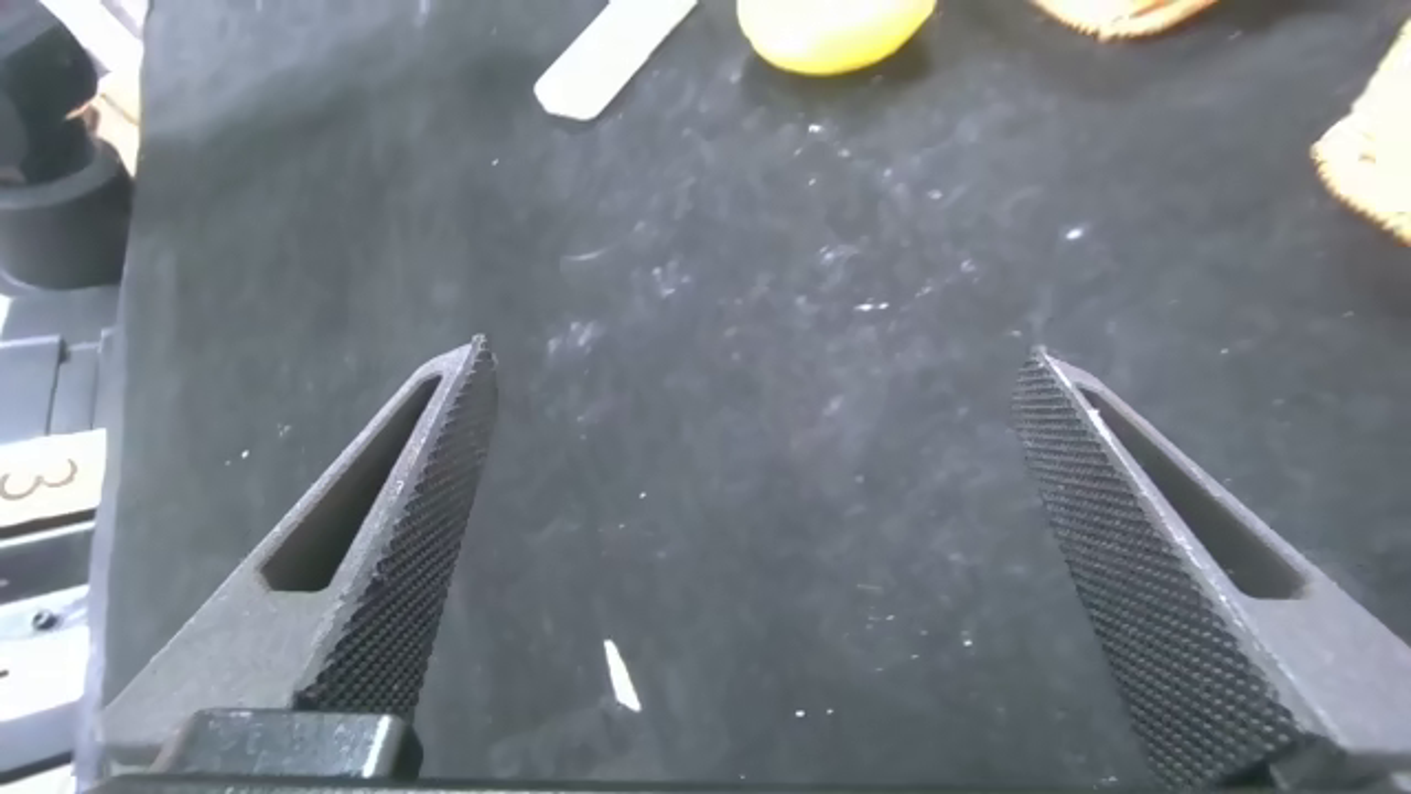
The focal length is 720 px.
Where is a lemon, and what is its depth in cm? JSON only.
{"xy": [821, 36], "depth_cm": 29.8}
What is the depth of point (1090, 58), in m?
0.290
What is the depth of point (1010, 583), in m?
0.200
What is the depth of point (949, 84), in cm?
30.4
